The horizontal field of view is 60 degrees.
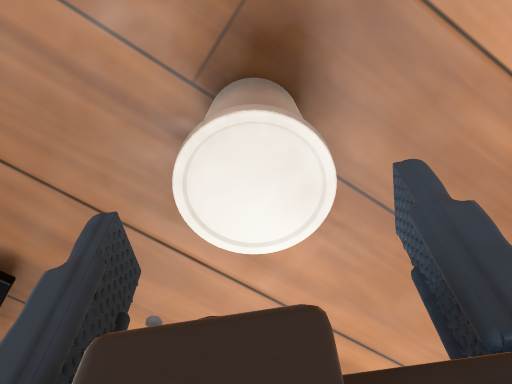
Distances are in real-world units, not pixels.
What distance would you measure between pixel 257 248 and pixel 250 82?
101 mm

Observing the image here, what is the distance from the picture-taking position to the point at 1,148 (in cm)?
30.4

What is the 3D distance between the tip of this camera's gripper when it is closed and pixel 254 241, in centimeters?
7.7

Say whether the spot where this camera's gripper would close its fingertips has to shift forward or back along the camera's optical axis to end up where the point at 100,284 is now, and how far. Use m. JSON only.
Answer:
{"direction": "back", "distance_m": 0.026}

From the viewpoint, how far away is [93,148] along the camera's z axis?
0.30 m

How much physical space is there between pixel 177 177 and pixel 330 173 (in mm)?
73

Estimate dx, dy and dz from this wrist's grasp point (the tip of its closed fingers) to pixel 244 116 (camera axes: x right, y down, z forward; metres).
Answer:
(-0.006, -0.044, 0.040)

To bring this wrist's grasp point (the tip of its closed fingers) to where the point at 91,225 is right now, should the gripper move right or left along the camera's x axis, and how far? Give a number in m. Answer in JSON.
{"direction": "left", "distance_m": 0.056}

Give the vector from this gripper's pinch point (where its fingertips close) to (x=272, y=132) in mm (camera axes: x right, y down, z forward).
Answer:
(7, -37, 45)

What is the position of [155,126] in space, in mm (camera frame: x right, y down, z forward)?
(-67, -44, 297)

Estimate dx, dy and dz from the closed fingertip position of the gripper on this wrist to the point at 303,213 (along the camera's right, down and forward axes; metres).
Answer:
(0.023, 0.001, 0.067)

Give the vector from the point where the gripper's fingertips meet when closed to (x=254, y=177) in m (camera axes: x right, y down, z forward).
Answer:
(-0.002, -0.017, 0.057)

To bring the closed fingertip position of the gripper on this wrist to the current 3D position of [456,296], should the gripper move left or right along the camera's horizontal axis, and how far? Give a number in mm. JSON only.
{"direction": "right", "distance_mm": 42}

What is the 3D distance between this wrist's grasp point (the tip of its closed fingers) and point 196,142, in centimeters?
6.3

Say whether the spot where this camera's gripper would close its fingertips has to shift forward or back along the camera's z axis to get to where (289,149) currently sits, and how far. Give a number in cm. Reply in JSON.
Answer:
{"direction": "forward", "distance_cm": 5.0}

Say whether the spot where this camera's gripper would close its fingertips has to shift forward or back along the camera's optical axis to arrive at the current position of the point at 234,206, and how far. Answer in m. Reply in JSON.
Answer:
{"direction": "forward", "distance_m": 0.065}

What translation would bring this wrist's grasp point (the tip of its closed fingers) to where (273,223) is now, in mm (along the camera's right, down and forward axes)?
(8, 6, 70)

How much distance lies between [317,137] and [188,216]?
0.247 ft

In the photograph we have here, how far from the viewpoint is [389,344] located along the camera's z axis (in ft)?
1.32

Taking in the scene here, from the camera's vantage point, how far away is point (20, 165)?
31.0 cm
